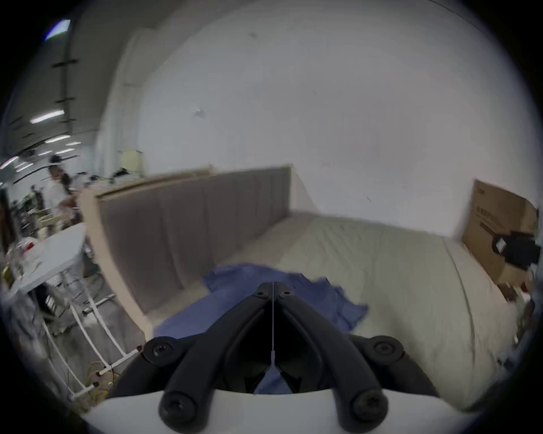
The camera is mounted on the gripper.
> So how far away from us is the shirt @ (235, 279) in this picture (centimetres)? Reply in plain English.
In camera coordinates, the shirt @ (235, 279) has a depth of 51 centimetres.
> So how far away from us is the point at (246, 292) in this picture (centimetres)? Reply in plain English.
In camera coordinates, the point at (246, 292) has a depth of 45 centimetres.
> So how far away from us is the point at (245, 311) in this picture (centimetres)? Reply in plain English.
In camera coordinates, the point at (245, 311) has a depth of 8 centimetres.
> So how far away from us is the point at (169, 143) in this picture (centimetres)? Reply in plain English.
In camera coordinates, the point at (169, 143) has a depth of 182 centimetres.
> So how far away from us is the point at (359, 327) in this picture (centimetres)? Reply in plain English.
In camera coordinates, the point at (359, 327) has a depth of 32 centimetres.
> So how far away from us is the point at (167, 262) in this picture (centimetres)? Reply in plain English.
In camera coordinates, the point at (167, 262) has a depth of 41 centimetres.
